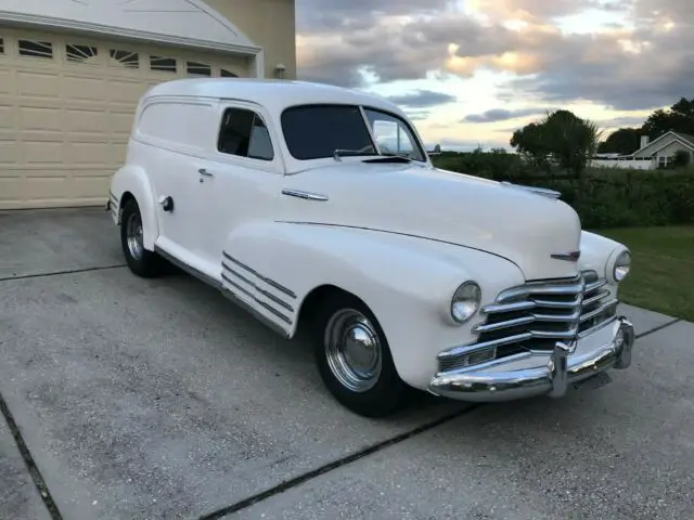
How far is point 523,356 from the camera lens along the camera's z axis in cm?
312

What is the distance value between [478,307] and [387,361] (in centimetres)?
58

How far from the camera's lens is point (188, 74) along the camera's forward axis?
10.8 metres

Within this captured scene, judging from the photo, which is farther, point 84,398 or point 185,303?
point 185,303

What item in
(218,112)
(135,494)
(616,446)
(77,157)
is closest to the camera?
(135,494)

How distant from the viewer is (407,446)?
319 centimetres

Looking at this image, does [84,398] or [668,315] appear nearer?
[84,398]

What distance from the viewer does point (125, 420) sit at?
331cm

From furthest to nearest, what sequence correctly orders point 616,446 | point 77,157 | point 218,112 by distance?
1. point 77,157
2. point 218,112
3. point 616,446

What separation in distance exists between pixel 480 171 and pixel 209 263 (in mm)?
9109

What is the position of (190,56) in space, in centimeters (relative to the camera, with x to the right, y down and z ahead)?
(-283, -367, 1077)

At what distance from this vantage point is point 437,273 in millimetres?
2961

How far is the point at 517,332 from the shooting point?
3.12 meters

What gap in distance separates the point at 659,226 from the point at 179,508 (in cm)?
1345

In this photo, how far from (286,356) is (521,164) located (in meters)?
10.1

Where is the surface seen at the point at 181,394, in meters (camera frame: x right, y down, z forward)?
(-1.01, 0.83, 3.65)

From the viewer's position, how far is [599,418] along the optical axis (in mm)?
3596

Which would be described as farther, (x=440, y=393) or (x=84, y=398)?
(x=84, y=398)

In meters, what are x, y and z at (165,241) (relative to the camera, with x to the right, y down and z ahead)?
(-1.65, -0.17, 5.41)

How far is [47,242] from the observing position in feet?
24.5

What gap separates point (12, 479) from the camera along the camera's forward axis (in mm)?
2756

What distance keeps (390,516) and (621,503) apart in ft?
3.60

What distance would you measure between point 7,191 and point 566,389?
9302 mm
